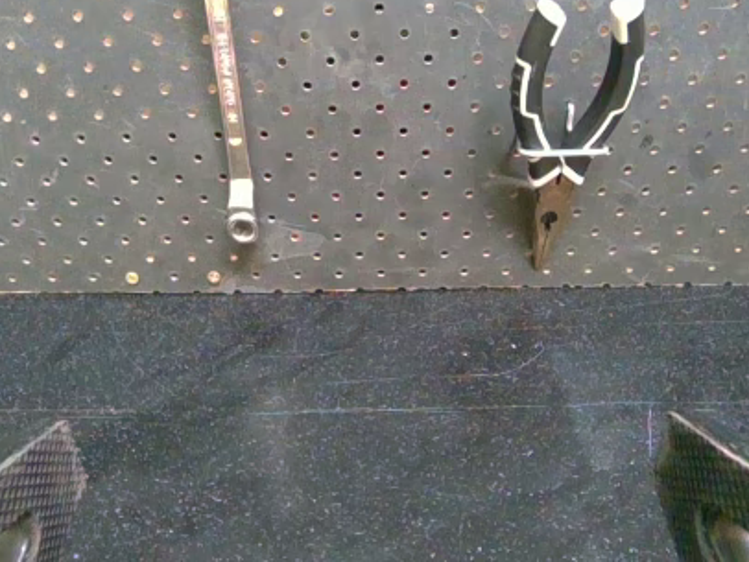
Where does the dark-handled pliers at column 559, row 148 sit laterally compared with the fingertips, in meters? 0.090 meters to the right
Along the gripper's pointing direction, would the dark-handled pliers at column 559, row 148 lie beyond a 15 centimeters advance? yes
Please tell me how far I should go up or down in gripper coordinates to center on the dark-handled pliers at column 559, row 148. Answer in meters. 0.023 meters down
